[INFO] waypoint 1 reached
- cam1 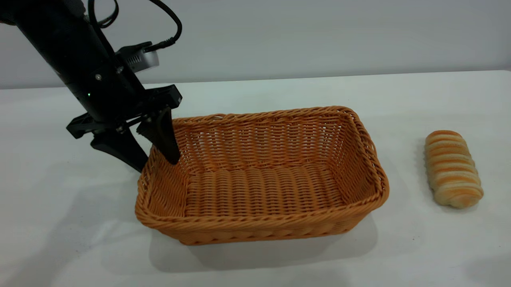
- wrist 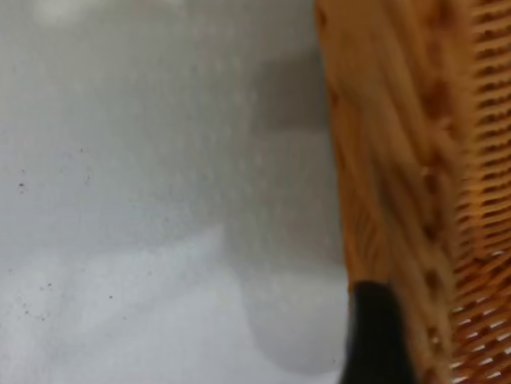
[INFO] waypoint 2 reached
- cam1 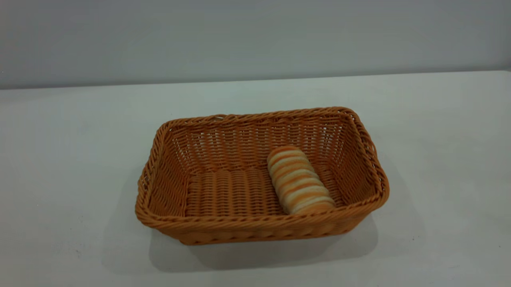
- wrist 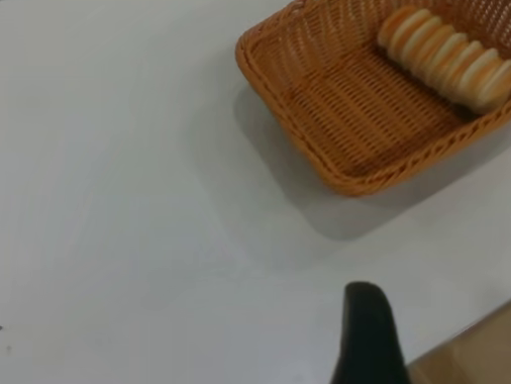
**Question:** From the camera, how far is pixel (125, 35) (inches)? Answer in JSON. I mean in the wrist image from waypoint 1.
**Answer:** {"answer_in": 7.0}

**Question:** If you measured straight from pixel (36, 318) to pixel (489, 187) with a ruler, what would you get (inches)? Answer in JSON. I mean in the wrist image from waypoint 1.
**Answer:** {"answer_in": 6.4}

